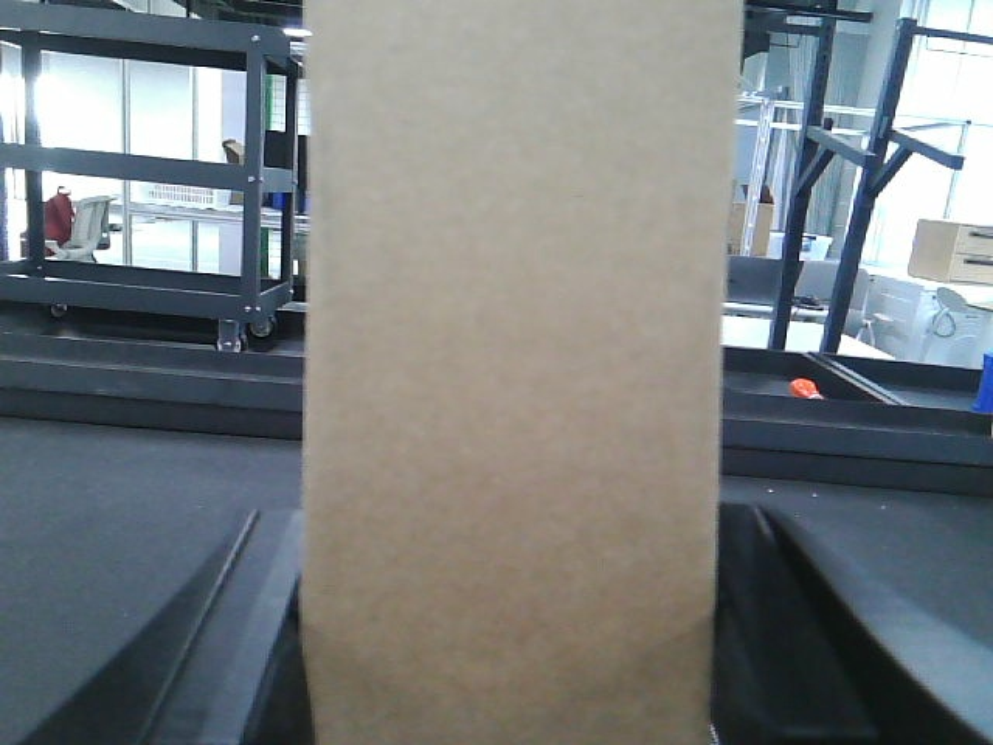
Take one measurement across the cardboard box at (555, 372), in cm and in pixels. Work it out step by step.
Real size ≈ 5.1 cm
Edges: (306, 371), (720, 373)
Apparent size = sqrt((720 - 306)^2 + (373 - 371)^2) = 414 px
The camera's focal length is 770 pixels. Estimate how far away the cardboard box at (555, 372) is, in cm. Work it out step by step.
Depth = focal length * real size / apparent size = 770 * 5.1 / 414 = 9.5 cm
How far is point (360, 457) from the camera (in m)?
0.093
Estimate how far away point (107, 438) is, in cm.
101.7
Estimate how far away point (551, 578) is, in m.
0.094
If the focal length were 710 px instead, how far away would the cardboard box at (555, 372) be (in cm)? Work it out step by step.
Depth = focal length * real size / apparent size = 710 * 5.1 / 414 = 8.7 cm
